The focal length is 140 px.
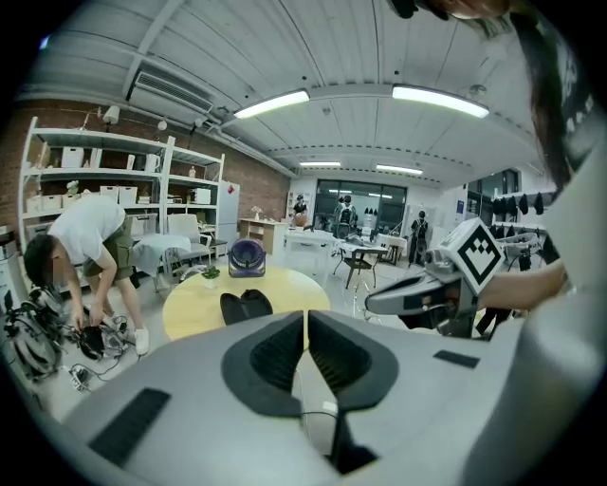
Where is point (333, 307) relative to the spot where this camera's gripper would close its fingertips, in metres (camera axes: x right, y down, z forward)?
(0.346, 0.775, 1.543)

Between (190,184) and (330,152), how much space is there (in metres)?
3.245

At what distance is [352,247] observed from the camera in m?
1.969

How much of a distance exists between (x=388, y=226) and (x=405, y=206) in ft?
2.973

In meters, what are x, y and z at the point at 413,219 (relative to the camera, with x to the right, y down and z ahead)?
(3.552, -0.670, 3.961)

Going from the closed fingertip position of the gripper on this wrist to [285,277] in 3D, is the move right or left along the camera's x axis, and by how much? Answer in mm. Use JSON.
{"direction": "left", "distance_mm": 98}

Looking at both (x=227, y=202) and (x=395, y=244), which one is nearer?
(x=227, y=202)

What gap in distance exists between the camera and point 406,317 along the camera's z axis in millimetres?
167

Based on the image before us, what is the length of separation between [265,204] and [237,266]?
4292 mm

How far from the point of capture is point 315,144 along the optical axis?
129.85 inches

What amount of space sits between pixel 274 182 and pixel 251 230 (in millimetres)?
2210

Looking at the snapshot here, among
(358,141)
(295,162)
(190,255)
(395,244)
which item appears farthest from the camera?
(295,162)

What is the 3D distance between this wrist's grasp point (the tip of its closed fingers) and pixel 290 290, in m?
0.479

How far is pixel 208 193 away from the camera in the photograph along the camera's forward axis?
2135 millimetres

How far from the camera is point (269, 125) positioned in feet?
8.347

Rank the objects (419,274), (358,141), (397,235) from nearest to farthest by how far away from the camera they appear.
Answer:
(419,274), (358,141), (397,235)

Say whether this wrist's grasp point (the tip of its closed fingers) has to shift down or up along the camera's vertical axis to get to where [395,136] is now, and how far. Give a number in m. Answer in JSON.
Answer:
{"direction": "up", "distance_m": 2.146}

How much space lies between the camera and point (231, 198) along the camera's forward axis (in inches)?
104.13

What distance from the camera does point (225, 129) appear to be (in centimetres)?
251.4

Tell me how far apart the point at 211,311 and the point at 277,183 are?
16.931ft

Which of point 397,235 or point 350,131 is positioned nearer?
point 350,131

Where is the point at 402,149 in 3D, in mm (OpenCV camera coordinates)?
(2260, -2103, 2585)

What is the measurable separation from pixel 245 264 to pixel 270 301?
0.230 metres

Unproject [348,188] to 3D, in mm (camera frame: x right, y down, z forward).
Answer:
(1532, -1821, 4720)

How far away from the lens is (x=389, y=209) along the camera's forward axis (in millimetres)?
4418

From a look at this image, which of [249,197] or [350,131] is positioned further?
[249,197]

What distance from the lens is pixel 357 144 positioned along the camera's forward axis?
9.611ft
